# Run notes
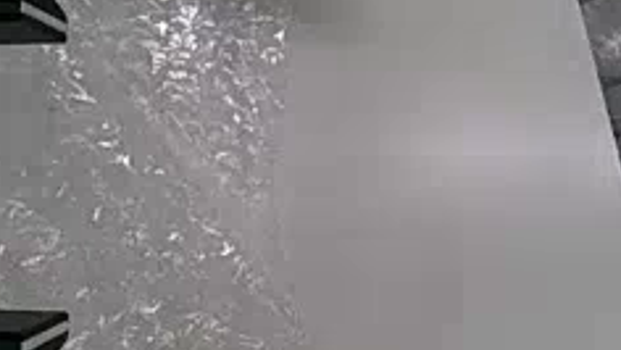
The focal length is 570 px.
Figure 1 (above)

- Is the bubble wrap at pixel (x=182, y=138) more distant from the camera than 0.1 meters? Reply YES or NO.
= YES.
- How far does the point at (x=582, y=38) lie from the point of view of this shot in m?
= 0.514
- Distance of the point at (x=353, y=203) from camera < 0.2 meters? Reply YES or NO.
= NO.
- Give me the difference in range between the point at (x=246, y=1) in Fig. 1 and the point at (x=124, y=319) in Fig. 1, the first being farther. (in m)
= 0.077
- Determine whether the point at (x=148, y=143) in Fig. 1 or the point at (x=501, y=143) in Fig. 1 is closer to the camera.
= point at (x=148, y=143) in Fig. 1
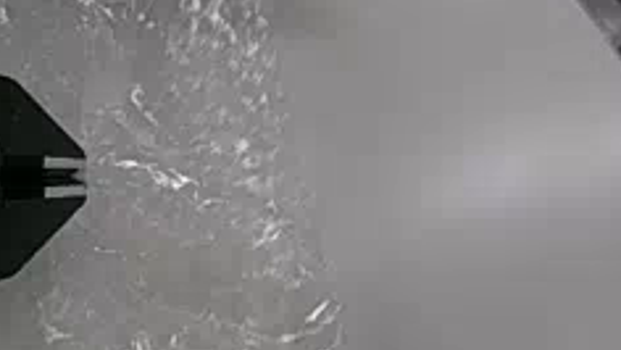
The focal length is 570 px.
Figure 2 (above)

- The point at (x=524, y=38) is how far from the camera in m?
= 0.433
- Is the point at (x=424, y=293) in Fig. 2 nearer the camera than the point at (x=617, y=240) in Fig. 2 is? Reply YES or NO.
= YES.
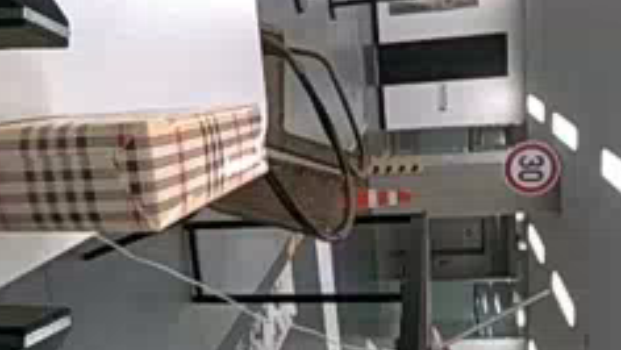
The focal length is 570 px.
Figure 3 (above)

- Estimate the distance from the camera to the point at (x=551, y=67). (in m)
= 7.617
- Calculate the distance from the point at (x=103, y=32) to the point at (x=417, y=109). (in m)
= 9.591
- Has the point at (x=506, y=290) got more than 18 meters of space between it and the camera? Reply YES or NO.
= NO.
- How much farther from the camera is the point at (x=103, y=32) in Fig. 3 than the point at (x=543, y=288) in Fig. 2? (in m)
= 0.056
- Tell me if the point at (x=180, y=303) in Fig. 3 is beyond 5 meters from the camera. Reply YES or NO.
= NO.
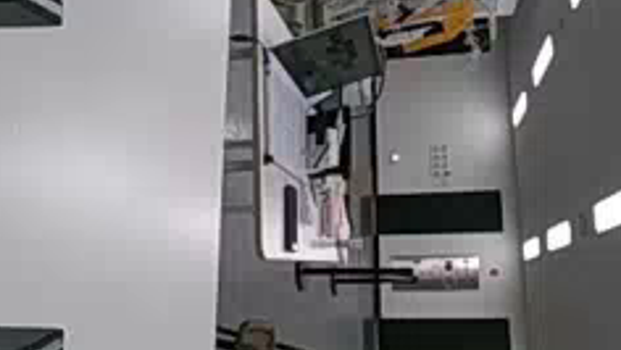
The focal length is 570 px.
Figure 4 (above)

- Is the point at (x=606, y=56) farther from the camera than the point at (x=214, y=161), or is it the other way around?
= point at (x=606, y=56)
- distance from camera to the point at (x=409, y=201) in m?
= 8.620
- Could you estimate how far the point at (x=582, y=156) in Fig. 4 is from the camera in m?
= 5.890
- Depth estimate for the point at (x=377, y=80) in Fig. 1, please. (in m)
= 0.358
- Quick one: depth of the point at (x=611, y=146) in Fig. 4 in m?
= 5.020
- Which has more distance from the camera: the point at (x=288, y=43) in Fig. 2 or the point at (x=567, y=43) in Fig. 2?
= point at (x=567, y=43) in Fig. 2
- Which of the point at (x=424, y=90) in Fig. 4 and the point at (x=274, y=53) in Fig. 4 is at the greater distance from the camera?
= point at (x=424, y=90) in Fig. 4
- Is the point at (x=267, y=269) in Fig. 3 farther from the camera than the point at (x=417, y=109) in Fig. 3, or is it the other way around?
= point at (x=417, y=109) in Fig. 3
